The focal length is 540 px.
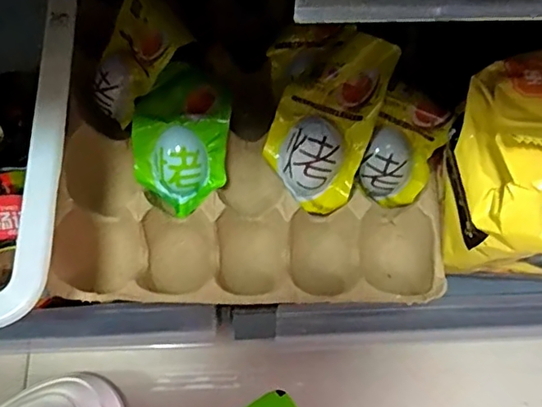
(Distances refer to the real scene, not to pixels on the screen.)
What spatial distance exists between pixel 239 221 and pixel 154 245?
2.73 inches

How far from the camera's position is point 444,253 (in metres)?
0.380

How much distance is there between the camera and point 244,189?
461 mm

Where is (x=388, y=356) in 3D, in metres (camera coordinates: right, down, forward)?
(0.124, 0.162, 0.573)

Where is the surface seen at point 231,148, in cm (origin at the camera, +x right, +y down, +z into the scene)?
(-3.4, -4.6, 45.8)

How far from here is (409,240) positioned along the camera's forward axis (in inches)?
17.35

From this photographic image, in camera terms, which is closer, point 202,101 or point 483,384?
point 202,101

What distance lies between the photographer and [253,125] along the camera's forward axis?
471 mm

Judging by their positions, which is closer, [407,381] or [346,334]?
[346,334]

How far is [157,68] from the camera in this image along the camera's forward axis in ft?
1.354

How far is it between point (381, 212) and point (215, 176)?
139 mm

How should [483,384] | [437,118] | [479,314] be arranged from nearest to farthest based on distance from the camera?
[437,118]
[479,314]
[483,384]

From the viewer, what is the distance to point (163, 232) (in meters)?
0.426

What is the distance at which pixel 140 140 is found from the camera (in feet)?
1.412

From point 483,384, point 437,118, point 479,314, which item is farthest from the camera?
point 483,384

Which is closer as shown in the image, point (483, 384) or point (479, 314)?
point (479, 314)

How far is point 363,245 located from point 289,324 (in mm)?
87

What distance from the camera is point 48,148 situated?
356 mm

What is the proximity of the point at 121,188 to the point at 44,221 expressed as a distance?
0.440 ft

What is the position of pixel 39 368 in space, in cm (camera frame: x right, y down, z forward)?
(-23.7, 16.9, 55.5)

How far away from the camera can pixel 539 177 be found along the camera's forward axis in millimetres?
302

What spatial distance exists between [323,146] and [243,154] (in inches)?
3.48

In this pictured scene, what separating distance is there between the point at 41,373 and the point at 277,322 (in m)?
0.282
